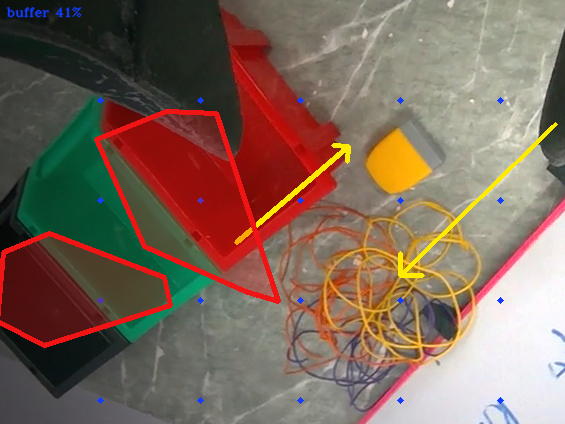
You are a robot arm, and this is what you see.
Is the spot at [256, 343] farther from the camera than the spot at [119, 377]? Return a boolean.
False
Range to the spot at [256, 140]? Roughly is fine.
45 cm.
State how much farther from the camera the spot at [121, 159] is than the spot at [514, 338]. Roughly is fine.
6 cm.
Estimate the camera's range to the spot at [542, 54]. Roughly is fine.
34 cm.
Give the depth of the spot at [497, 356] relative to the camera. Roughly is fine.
36 cm.
